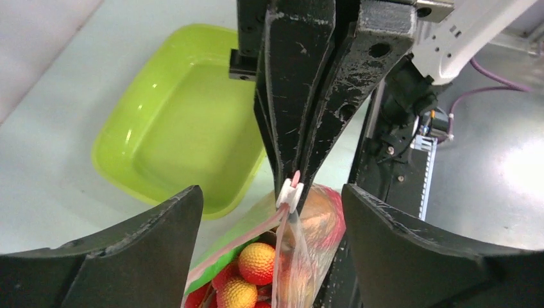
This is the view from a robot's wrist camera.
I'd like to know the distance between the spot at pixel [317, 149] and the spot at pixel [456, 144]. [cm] Somewhere around 50.6 cm.
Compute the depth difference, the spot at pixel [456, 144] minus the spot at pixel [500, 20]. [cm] 20.1 cm behind.
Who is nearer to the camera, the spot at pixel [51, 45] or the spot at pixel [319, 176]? It's the spot at pixel [319, 176].
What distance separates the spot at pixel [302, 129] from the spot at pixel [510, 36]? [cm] Roughly 75.8 cm in a straight line.
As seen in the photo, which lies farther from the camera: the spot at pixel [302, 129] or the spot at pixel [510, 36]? The spot at pixel [510, 36] is more distant.
